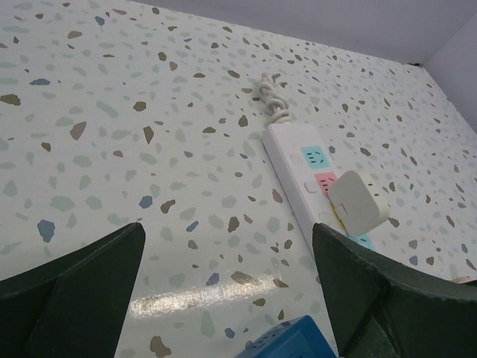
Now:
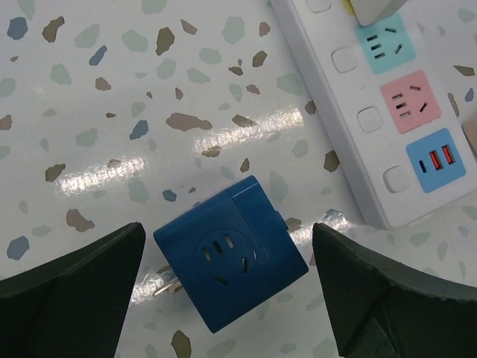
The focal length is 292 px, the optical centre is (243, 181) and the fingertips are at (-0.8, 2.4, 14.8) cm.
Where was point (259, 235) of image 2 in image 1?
out of view
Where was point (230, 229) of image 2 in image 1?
[303, 353]
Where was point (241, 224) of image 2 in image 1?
[309, 350]
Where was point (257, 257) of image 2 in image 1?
out of view
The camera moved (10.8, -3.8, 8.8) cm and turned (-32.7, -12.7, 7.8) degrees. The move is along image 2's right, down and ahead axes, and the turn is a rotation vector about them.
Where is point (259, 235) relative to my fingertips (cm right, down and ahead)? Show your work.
In image 1: out of view, so can't triangulate
Estimated depth: about 14.4 cm
Right of the camera = (x - centre x) * depth / focal length = (259 - 243) * 14.4 / 292 = 0.8 cm
Down from the camera = (y - centre y) * depth / focal length = (235 - 181) * 14.4 / 292 = 2.7 cm
From the fingertips = (right, down, depth) - fingertips = (0.8, 2.7, 14.4) - (-0.8, 2.4, 14.8) = (1.6, 0.3, -0.4) cm
Between the fingers? yes
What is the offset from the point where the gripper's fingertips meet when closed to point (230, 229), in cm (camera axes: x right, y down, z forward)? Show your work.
In image 1: (303, 353)
Lens distortion: small
Without the rotation = (303, 353) rotated by (32.7, 12.7, -7.8) degrees = (373, 162)
Shift in x = 373 - 230 = 143 px
Pixels from centre = 373 - 243 = 130 px
Depth = (focal length * move right - pixels from centre * move ahead) / shift = (292 * 10.8 - 130 * 8.8) / 143 = (3153.6 - 1144) / 143 = 2009.6 / 143 = 14.1 cm
Right of the camera = (x - centre x) * depth / focal length = (230 - 243) * 14.1 / 292 = -0.6 cm
Down from the camera = (y - centre y) * depth / focal length = (229 - 181) * 14.1 / 292 = 2.3 cm
From the fingertips = (right, down, depth) - fingertips = (-0.6, 2.3, 14.1) - (-0.8, 2.4, 14.8) = (0.2, -0.1, -0.7) cm
Between the fingers? yes
